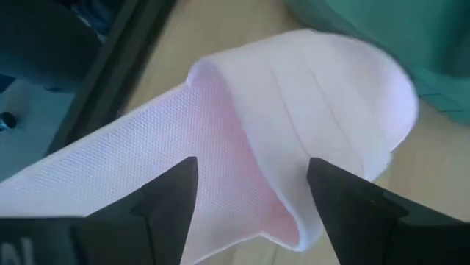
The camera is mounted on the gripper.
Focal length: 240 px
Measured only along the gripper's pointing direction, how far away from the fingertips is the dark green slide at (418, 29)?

86 mm

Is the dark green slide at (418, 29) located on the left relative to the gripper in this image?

No

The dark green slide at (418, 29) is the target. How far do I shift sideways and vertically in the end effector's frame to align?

Right 120 mm, up 65 mm

